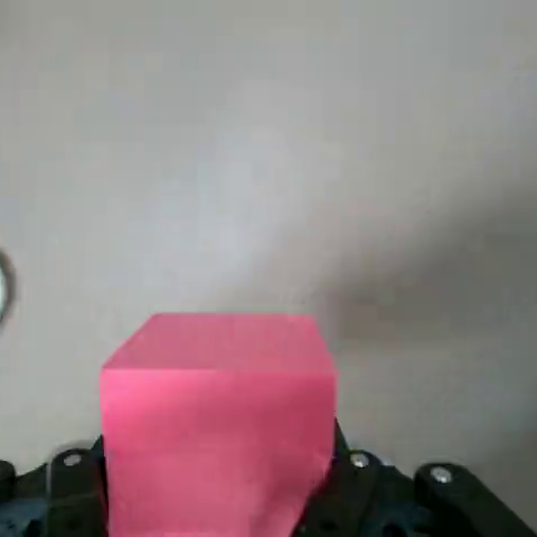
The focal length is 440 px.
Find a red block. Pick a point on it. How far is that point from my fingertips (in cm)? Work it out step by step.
Where the fingertips would meet: at (230, 415), depth ≈ 15.6 cm
Red block: at (218, 402), depth ≈ 10.9 cm
Ahead = object depth - fingertip depth = 10.9 - 15.6 = -4.7 cm
Right of the fingertips ≈ -0.1 cm
Down from the fingertips ≈ -1.8 cm
Straight-line distance = √(ahead² + right² + down²) = √((-4.7)² + (-0.1)² + (-1.8)²) = 5.0 cm
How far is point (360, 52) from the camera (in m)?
0.240
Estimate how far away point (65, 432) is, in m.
0.351
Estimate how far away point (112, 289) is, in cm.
31.3
